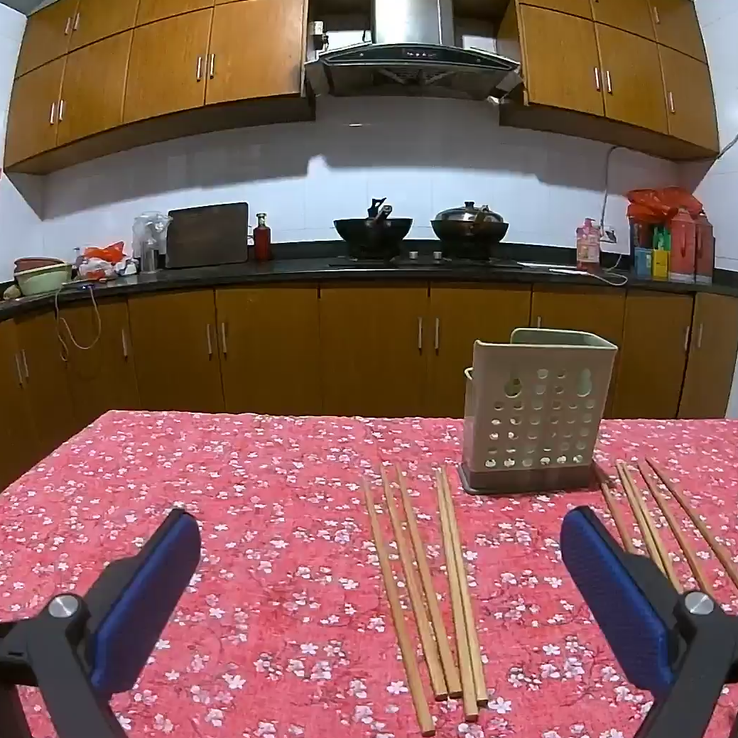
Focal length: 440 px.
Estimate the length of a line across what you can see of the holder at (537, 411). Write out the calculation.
Real size ≈ 15.9 cm
Edges: (533, 491), (542, 328)
Size in pixels = √((542 - 533)² + (491 - 328)²) = 163 px
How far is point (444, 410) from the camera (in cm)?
162.7
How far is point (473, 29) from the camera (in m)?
1.613
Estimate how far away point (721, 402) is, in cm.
166.8
